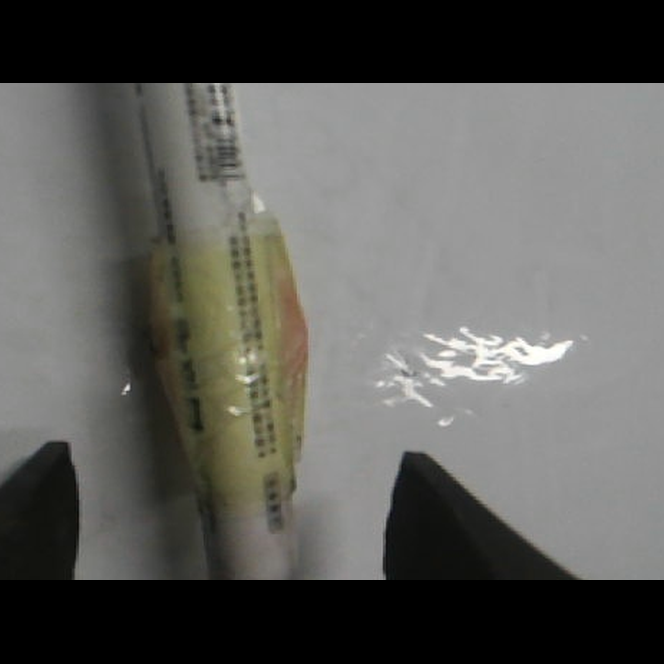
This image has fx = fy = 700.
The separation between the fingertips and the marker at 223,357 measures 0.028 meters.
